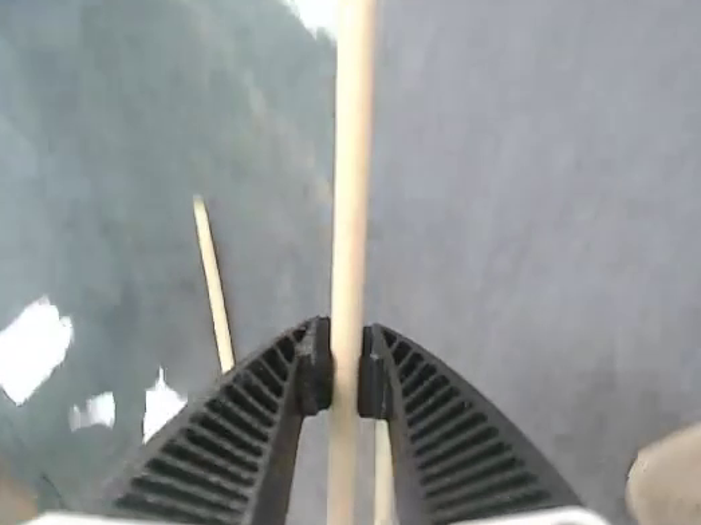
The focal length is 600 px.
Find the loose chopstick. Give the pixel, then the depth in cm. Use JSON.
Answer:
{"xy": [213, 283], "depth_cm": 26.9}

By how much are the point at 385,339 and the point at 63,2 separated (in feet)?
0.85

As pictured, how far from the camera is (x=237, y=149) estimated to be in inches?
11.00

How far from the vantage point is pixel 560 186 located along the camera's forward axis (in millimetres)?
273

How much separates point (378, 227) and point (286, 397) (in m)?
0.17

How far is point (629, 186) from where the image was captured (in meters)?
0.27

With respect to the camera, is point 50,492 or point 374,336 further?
point 50,492

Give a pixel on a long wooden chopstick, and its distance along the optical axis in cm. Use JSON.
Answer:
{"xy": [355, 121], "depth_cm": 10.2}

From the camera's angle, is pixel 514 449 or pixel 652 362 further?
pixel 652 362

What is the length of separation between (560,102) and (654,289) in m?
0.10

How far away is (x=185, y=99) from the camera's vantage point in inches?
11.16

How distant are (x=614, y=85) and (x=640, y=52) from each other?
22mm

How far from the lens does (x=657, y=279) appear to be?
10.41 inches

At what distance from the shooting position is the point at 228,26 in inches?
11.35

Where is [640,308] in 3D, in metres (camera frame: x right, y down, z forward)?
(0.129, 0.021, 0.262)

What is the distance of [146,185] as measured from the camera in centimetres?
27.8

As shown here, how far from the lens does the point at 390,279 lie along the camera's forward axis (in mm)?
268

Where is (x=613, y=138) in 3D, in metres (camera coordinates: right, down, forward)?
(0.124, -0.058, 0.276)

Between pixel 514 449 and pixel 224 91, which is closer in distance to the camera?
pixel 514 449
